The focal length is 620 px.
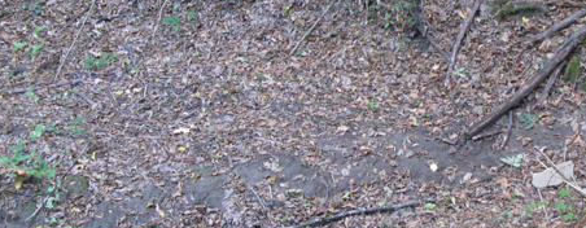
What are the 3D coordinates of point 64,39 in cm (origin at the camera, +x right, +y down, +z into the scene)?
(-327, -106, 920)

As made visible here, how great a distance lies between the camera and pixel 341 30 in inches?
324

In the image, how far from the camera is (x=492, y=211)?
538 cm

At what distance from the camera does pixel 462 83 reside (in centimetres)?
709

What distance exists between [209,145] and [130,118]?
1263mm

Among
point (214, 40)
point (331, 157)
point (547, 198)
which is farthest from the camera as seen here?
point (214, 40)

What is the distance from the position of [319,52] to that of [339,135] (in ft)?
5.31

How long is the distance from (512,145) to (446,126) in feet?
2.43

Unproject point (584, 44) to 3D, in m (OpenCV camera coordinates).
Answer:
(3.19, -0.76, 6.68)

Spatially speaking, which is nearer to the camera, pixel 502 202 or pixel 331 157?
pixel 502 202

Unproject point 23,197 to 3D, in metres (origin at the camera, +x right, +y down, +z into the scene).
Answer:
(-2.90, 0.91, 6.90)

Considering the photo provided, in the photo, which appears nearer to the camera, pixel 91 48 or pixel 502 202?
pixel 502 202

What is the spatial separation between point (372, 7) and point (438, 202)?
10.7 feet

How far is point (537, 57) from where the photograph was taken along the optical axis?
689 centimetres

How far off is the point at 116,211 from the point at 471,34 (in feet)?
14.9

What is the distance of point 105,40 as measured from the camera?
29.8ft

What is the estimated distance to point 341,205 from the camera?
6.07 m

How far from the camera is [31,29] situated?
9506 millimetres

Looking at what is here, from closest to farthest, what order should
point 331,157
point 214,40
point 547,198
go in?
point 547,198
point 331,157
point 214,40

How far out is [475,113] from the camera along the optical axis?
6705 millimetres

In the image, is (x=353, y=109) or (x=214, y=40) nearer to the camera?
(x=353, y=109)

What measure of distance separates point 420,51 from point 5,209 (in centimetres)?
505

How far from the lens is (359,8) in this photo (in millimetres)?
8300
